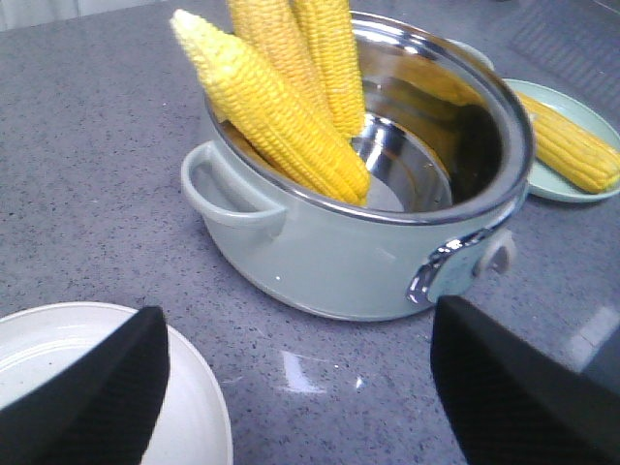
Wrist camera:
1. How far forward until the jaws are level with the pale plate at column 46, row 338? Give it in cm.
16.7 centimeters
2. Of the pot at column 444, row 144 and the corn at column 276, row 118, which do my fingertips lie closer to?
the corn
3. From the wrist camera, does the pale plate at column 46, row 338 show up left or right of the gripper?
left
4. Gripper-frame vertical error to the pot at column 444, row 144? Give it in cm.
2.9 centimeters down
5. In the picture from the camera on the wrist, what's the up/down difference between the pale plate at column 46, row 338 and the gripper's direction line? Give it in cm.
12.2 centimeters down
